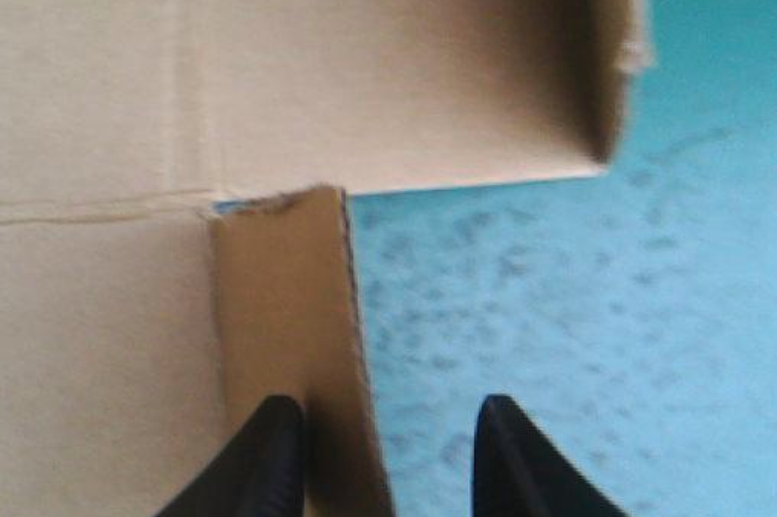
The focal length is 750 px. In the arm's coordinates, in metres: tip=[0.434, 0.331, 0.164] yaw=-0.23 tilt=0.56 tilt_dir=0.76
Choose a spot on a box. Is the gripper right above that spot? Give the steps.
Box: pixel (98, 81)
Going straight down, the gripper lands at: (292, 406)
Gap right in the image ≈ -0.048 m
Gap up in the image ≈ 0.076 m
Image right, in the arm's axes = (cos(yaw), sin(yaw)) = (cos(-0.23), sin(-0.23)) = (0.974, -0.228)
Image up, in the arm's axes = (-sin(yaw), cos(yaw)) = (0.228, 0.974)
Move = gap right × image right + gap up × image up = -0.048 × (0.974, -0.228) + 0.076 × (0.228, 0.974) = (-0.029, 0.085) m
Goal = tip + move = (0.434, 0.331) + (-0.029, 0.085) = (0.405, 0.416) m
Length of the move = √((-0.029)² + 0.085²) = 0.090 m
Lined up (within 0.02 m)? 0.090 ≥ 0.02, so no
